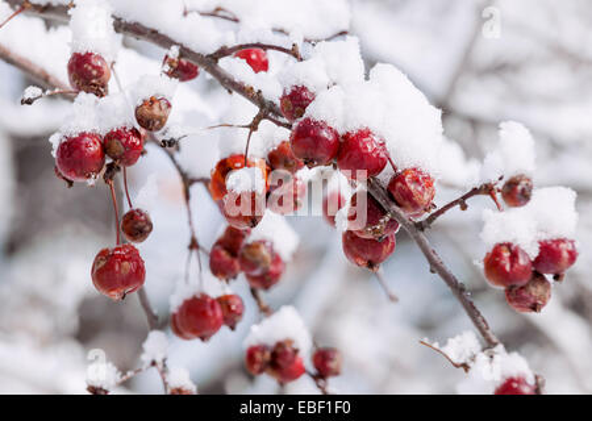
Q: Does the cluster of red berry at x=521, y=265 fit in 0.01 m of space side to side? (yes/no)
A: no
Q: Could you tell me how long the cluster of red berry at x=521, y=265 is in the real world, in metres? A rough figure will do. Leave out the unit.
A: 0.04
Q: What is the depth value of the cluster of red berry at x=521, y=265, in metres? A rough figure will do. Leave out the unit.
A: 0.23
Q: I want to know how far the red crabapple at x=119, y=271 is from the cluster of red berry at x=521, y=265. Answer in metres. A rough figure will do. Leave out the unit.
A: 0.11
